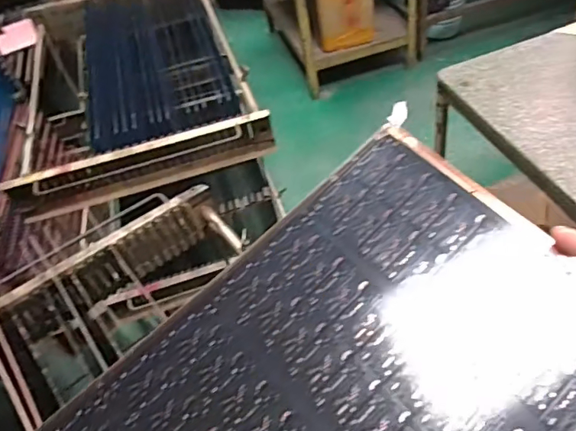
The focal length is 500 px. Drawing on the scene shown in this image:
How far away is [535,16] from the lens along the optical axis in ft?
6.293

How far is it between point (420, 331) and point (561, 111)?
650mm

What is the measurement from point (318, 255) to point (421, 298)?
75mm

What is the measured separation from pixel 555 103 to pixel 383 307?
666 millimetres

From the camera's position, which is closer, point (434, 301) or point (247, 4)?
point (434, 301)

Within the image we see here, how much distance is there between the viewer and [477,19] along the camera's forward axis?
192.3 cm

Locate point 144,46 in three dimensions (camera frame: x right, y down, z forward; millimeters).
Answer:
(-266, -323, 997)

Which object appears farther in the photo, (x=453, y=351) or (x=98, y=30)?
(x=98, y=30)

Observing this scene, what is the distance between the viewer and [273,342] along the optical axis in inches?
12.53

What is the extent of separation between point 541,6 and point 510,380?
2080 mm

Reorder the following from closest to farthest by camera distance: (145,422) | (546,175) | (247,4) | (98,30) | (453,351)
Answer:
(453,351)
(145,422)
(546,175)
(98,30)
(247,4)

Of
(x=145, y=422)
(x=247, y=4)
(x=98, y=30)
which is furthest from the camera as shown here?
(x=247, y=4)

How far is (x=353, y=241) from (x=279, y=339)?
0.078 metres

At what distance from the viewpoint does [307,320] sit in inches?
12.59

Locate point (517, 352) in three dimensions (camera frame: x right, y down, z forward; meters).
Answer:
(0.133, 0.079, 0.276)

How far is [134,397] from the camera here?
325 mm

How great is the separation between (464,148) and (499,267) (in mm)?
1246

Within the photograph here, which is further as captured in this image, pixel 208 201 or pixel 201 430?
pixel 208 201

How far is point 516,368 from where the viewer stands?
0.272 metres

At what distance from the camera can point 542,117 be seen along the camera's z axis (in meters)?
0.773

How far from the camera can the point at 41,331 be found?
70.5 cm

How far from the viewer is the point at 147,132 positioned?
83.7 centimetres

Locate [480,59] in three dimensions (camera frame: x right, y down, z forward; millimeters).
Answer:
(367, -295, 906)
